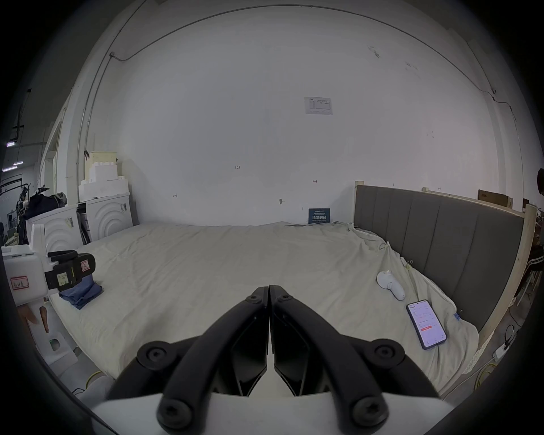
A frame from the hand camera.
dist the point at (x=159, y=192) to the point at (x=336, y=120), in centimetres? 173.2
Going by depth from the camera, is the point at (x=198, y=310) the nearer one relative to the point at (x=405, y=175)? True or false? True.
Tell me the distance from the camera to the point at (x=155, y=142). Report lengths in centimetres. 122.7
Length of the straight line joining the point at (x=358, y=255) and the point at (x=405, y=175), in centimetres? 109.8
